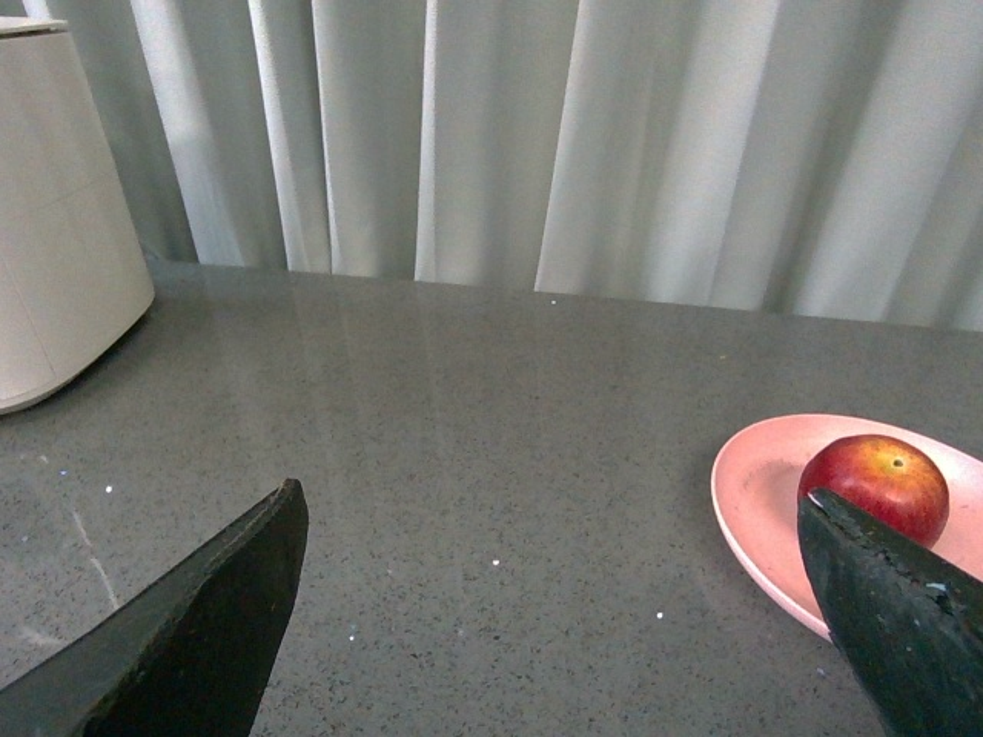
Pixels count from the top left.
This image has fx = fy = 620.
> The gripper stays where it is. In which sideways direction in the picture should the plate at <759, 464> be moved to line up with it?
left
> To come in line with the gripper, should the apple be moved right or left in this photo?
left
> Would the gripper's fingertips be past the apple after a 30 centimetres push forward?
yes
